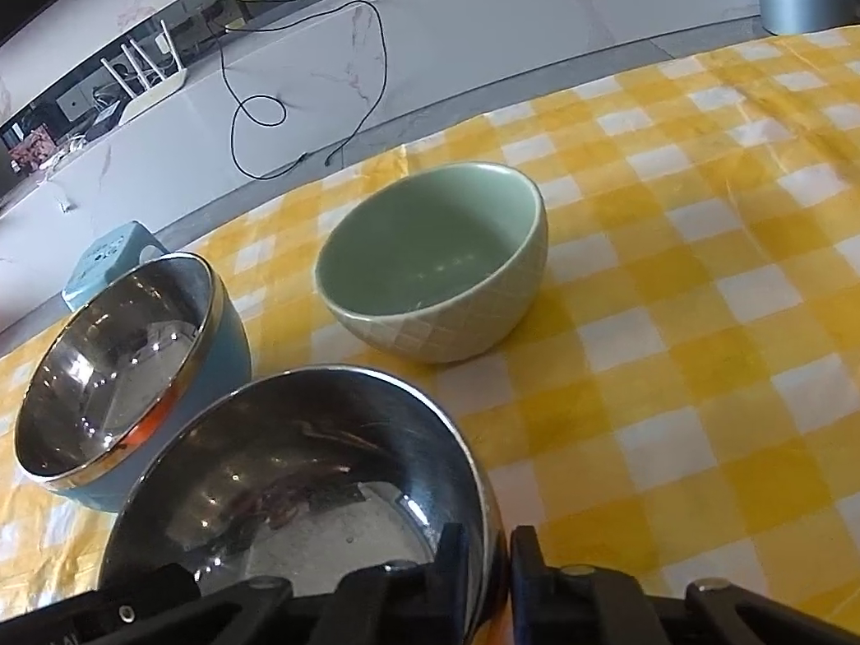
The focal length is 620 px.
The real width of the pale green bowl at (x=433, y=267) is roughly 9.1 cm.
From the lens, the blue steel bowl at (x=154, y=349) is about 26.8 cm away.
